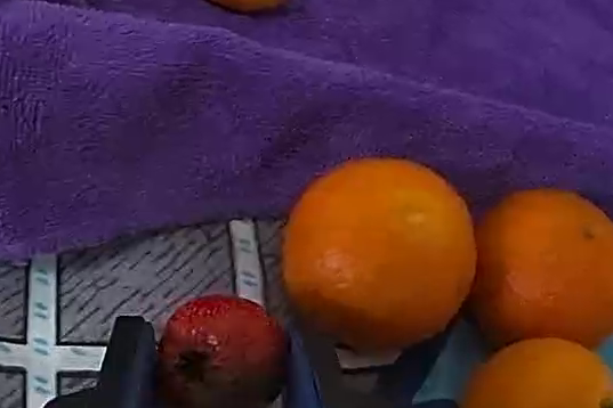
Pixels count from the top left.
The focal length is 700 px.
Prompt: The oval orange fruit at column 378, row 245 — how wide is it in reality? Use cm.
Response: 3.8 cm.

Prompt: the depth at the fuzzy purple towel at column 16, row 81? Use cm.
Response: 11.8 cm.

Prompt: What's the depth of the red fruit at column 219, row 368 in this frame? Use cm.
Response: 11.2 cm.

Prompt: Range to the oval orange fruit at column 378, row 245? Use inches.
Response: 4.9 in.

